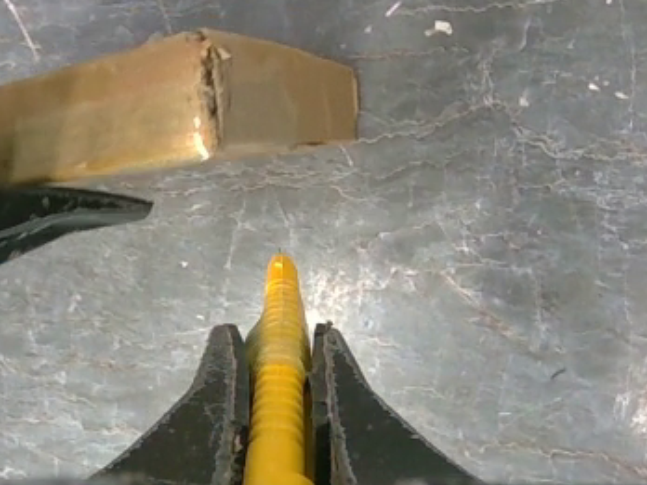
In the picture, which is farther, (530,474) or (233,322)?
(233,322)

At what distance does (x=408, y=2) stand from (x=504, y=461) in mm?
192

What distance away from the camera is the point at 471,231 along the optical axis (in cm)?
29.6

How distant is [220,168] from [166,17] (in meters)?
0.079

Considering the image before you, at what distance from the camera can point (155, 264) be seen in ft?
1.137

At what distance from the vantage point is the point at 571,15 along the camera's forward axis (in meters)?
0.285

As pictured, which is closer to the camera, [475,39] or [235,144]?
[235,144]

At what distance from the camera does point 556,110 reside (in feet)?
0.937

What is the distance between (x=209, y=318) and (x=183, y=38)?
0.169 metres

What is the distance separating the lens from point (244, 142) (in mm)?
205

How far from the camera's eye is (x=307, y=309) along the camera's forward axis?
0.319 metres

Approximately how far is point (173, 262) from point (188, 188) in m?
0.036

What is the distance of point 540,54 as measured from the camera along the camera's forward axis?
0.946 ft

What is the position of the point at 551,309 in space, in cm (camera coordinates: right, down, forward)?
(8.8, 2.6, 28.5)

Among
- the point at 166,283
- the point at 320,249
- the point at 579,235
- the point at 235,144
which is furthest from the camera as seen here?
the point at 166,283

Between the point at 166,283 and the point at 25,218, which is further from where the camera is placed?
the point at 166,283

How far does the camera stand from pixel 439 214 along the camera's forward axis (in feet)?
0.985

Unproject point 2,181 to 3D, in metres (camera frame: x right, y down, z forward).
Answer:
(-0.096, -0.018, 0.213)

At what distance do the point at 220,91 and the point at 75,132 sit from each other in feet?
0.145

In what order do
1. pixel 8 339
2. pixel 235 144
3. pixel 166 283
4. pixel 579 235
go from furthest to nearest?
pixel 8 339 > pixel 166 283 > pixel 579 235 > pixel 235 144

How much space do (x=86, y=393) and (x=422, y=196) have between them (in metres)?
0.194

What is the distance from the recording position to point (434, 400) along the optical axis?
300mm

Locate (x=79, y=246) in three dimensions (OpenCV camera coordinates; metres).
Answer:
(-0.123, 0.002, 0.362)
